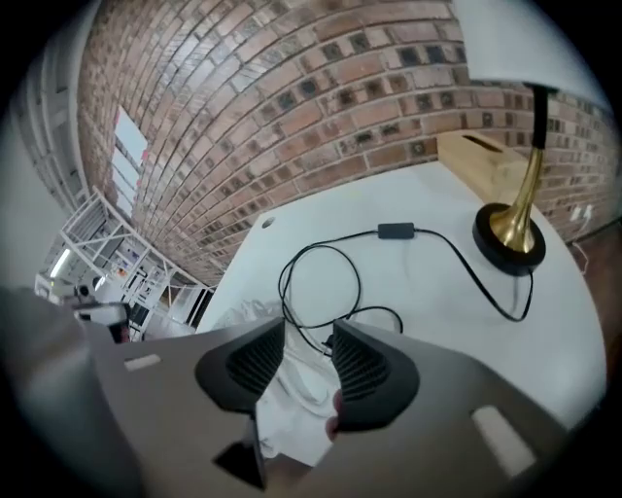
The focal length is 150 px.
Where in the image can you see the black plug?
[329, 340]

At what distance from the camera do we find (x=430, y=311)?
0.139 metres

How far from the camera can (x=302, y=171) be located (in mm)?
436

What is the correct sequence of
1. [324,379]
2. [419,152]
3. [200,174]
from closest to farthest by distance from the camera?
1. [324,379]
2. [419,152]
3. [200,174]

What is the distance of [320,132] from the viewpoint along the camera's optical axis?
337 millimetres

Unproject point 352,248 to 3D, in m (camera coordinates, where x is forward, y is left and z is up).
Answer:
(0.260, -0.079, -0.002)

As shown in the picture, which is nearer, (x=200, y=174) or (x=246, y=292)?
(x=246, y=292)

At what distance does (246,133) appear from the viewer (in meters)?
0.359

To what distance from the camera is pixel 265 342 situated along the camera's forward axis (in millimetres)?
79

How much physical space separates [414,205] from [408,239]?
9.5 cm

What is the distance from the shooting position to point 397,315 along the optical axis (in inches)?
6.03

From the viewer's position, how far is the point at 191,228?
0.789 meters

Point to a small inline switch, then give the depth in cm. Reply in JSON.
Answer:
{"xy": [396, 231], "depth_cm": 21.8}

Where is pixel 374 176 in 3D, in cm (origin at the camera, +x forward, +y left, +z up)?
(39.1, -19.6, 21.3)

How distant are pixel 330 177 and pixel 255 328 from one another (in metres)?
0.455

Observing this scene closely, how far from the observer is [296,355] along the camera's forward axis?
17.7cm

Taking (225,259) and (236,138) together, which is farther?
(225,259)

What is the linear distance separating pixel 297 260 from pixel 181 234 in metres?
1.098

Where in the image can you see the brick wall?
[292,96]

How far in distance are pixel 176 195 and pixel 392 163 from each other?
970 mm
